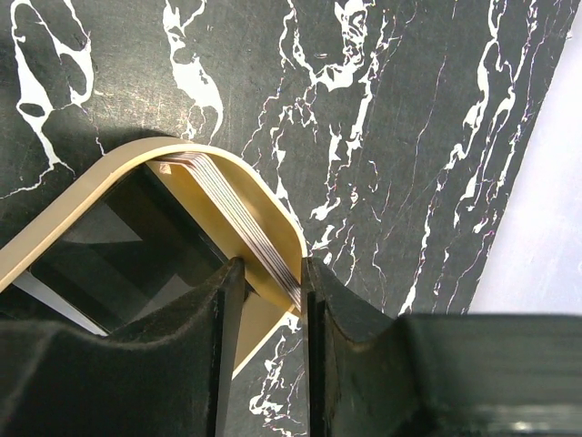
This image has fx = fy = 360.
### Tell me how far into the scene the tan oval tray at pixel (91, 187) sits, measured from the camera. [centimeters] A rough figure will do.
12 cm, roughly.

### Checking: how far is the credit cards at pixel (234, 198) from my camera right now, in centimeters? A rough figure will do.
The depth is 13 cm.

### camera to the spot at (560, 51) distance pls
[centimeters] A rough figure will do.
About 31 cm.

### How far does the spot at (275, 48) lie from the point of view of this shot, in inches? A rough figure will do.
7 in or so.

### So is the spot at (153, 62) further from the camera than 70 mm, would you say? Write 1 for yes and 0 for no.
1

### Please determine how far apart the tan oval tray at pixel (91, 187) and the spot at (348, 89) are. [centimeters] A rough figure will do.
15 cm

